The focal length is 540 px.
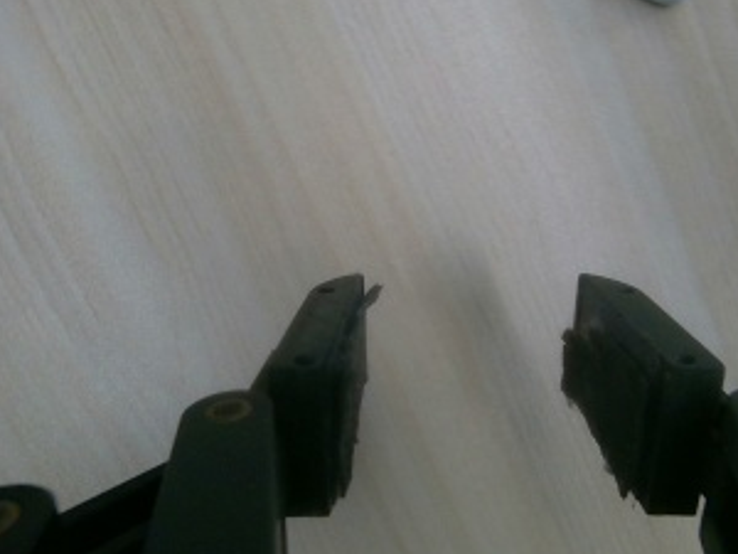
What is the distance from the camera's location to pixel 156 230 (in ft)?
0.487

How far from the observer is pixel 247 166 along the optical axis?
0.146 meters

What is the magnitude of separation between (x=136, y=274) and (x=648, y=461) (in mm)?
131

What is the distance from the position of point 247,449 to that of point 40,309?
0.117 metres

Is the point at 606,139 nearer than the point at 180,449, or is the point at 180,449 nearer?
the point at 180,449

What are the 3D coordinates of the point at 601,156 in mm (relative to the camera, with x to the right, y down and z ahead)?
(63, -33, 140)

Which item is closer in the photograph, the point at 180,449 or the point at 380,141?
the point at 180,449

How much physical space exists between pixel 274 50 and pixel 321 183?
36mm

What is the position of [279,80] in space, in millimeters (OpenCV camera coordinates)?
(-23, -51, 143)

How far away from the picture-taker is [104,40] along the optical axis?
0.145 m

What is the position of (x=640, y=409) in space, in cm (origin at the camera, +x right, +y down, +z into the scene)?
(3.7, 1.8, 7.0)

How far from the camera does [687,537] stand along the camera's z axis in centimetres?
14.8

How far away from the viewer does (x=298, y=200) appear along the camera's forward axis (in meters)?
0.146

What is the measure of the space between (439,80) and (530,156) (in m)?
0.032

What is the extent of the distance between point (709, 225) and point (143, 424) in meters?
0.167

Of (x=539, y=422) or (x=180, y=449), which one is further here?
(x=539, y=422)

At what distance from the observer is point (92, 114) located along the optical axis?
5.77 inches

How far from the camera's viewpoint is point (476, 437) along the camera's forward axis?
149 millimetres

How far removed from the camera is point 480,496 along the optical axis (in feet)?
0.493

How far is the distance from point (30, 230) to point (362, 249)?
8.8 centimetres

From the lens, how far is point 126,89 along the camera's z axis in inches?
5.72
